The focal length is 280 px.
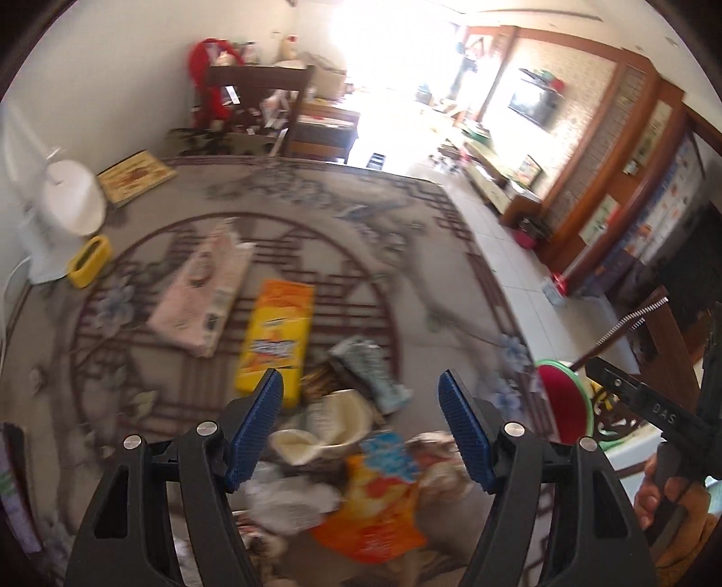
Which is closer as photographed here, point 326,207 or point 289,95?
point 326,207

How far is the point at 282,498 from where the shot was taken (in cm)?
15.6

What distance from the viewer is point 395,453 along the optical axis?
0.606 feet

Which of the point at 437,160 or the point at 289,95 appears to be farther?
the point at 437,160

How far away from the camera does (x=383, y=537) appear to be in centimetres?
16.5

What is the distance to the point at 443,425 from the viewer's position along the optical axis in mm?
279

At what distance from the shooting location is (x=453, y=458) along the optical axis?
8.16 inches

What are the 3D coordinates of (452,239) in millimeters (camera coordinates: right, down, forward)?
(177, -125, 510)

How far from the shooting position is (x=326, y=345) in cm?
30.7

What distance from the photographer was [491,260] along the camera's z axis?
1.90 metres

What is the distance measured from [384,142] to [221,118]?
265.8 centimetres

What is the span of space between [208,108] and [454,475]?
1.20m

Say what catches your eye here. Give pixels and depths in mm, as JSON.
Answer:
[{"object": "pink tissue pack", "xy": [199, 293], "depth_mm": 260}, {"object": "yellow box", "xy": [275, 334], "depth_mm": 257}, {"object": "patterned bench", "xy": [406, 235], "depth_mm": 478}, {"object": "orange wrapper", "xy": [375, 506], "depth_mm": 165}]

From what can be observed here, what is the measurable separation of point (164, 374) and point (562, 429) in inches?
29.74

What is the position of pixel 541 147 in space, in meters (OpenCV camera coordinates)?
(1.871, -1.626, 2.091)

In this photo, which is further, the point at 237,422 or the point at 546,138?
the point at 546,138

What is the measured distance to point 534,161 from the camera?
2.20 m

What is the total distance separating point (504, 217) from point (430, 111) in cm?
263.1
